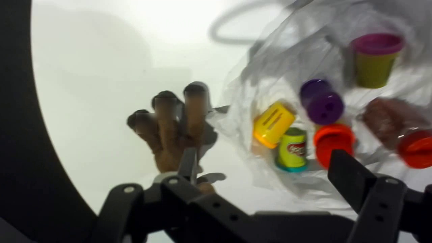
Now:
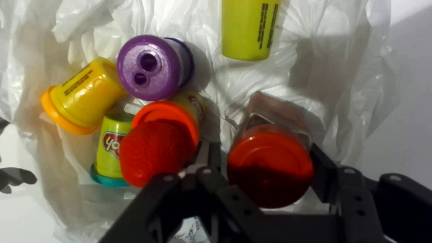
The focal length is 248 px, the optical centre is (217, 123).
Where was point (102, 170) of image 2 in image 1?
[290, 164]
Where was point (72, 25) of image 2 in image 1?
[264, 89]
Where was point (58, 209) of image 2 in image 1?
[290, 190]
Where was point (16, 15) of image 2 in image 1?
[247, 97]
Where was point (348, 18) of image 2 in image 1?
out of view
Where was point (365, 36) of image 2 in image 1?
out of view
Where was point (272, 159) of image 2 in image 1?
[423, 148]
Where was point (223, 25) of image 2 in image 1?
[361, 72]
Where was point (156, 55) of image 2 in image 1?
[334, 102]
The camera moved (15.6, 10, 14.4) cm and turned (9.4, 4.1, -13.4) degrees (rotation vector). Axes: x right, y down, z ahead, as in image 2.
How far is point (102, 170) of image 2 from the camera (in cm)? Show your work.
Match in image 1: (290, 164)
Lens distortion: small
With the camera's turn undone = (290, 164) rotated by (-9.4, -4.1, 13.4) degrees = (258, 220)
Disparity in x = 258 - 102 = 156 px
Pixels from centre = 258 - 217 = 41 px
Depth = (focal length · move right - pixels from centre · move ahead) / disparity = (248 · 15.6 - 41 · 14.4) / 156 = (3868.8 - 590.4) / 156 = 3278.4 / 156 = 21.0 cm
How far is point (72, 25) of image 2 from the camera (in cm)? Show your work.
Match in image 1: (264, 89)
Lens distortion: small
With the camera's turn undone = (264, 89) rotated by (-9.4, -4.1, 13.4) degrees = (248, 139)
Disparity in x = 248 - 72 = 176 px
Pixels from centre = 248 - 217 = 31 px
Depth = (focal length · move right - pixels from centre · move ahead) / disparity = (248 · 15.6 - 31 · 14.4) / 176 = (3868.8 - 446.4) / 176 = 3422.4 / 176 = 19.4 cm
